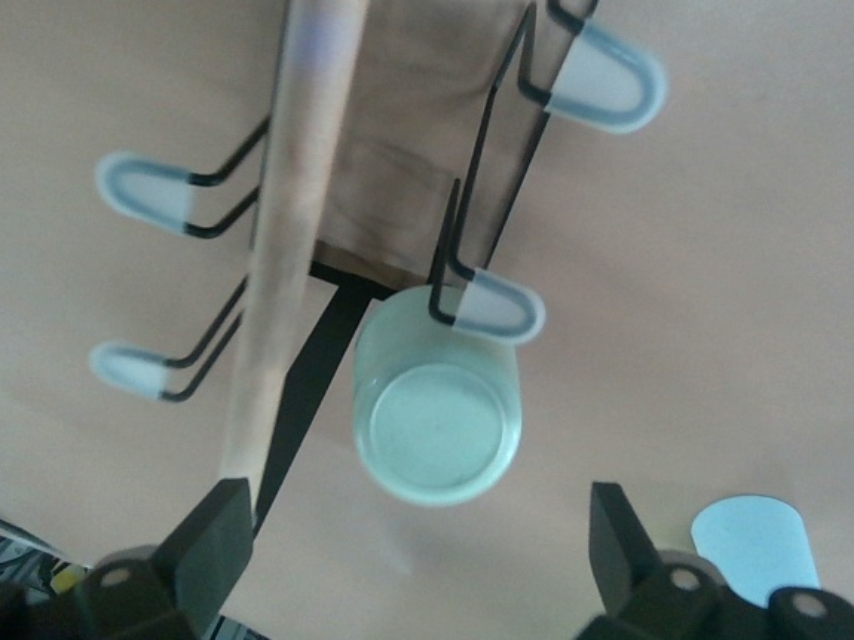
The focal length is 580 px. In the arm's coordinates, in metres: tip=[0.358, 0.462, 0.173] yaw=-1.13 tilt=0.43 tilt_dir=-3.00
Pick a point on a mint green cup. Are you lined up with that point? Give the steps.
Mint green cup: pixel (435, 418)
Spot straight below the gripper: (448, 398)
Error right in the image: about -0.003 m
Error up in the image: about -0.007 m
Image right, in the arm's axes = (cos(yaw), sin(yaw)) = (cos(-1.13), sin(-1.13)) = (0.427, -0.904)
Image up, in the arm's axes = (-sin(yaw), cos(yaw)) = (0.904, 0.427)
Move = error right * image right + error up * image up = -0.003 * (0.427, -0.904) + (-0.007) * (0.904, 0.427) = (-0.008, 0.000) m
New position = tip + move = (0.358, 0.462) + (-0.008, 0.000) = (0.350, 0.462) m
Distance to move = sqrt((-0.008)^2 + 0.000^2) = 0.008 m
Lined up (within 0.02 m)? 0.008 < 0.02, so yes
